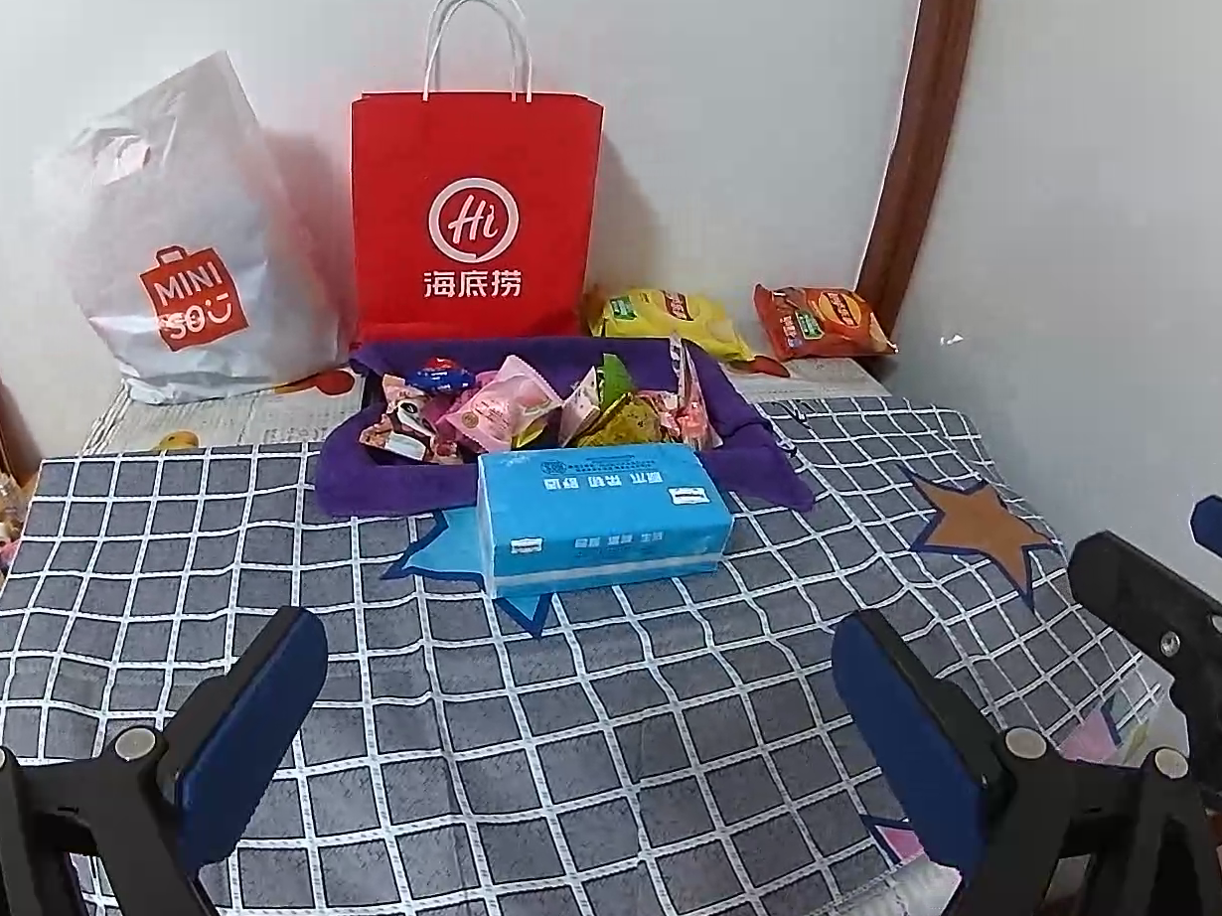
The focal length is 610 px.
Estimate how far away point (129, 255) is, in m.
0.416
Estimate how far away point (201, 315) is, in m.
0.472
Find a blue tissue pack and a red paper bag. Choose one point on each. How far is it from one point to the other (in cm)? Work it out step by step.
Blue tissue pack: at (565, 518), depth: about 36.6 cm
Red paper bag: at (471, 190), depth: about 52.1 cm
Gap in the image plane: about 28.9 cm
Depth gap = 52.1 - 36.6 = 15.5 cm
Distance = sqrt(gap in the image plane^2 + depth gap^2) = sqrt(28.9^2 + 15.5^2) = 32.8 cm
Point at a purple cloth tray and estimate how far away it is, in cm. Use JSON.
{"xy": [350, 482], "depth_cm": 41.2}
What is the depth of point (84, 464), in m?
0.389
